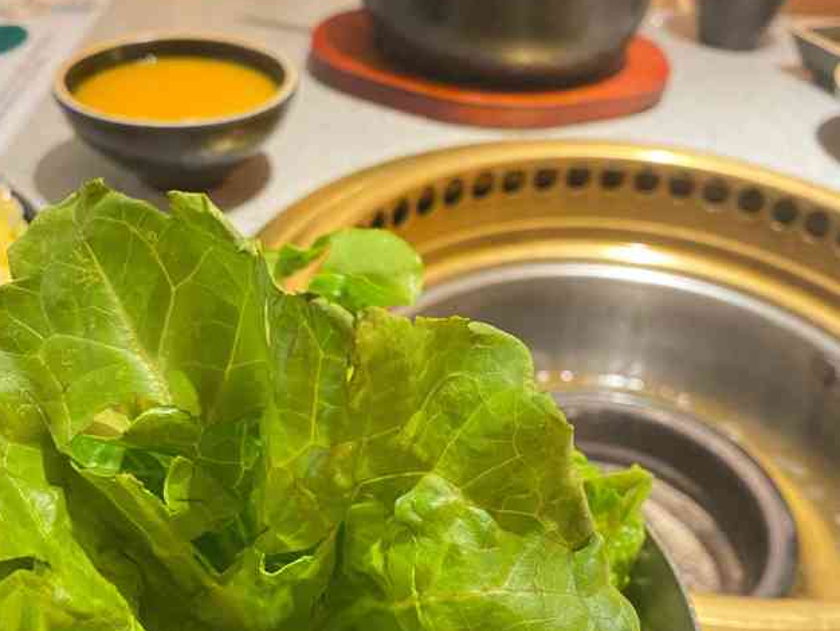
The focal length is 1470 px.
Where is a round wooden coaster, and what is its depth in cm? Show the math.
Pixel: (467, 102)
Edge pixels: (309, 65), (658, 100)
Apparent size = √((658 - 309)² + (100 - 65)²) = 351 px
True size ≈ 18.2 cm
Distance = focal length × true size / apparent size = 1470 × 18.2 / 351 = 76.2 cm
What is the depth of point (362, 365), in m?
0.393
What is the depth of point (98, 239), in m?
0.405
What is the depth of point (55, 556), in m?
0.396
